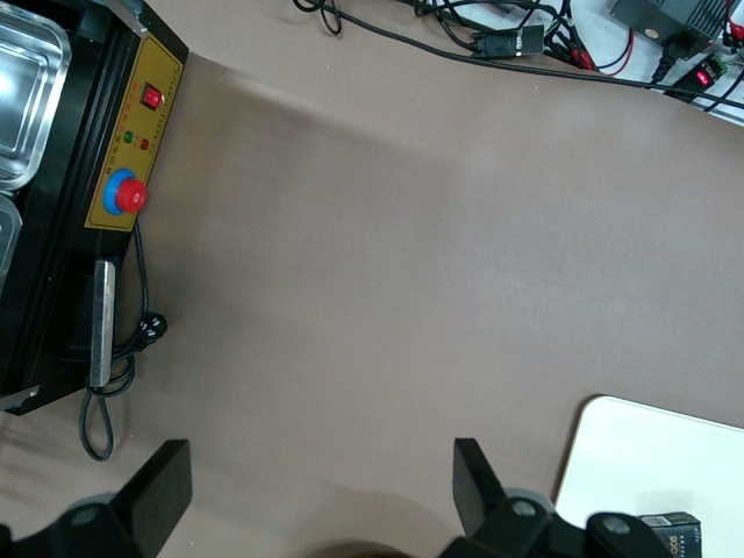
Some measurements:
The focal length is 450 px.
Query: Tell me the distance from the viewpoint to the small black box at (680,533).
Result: About 59.3cm.
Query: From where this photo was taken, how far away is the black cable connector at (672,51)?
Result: About 55.9cm.
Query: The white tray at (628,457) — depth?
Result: About 61.5cm.
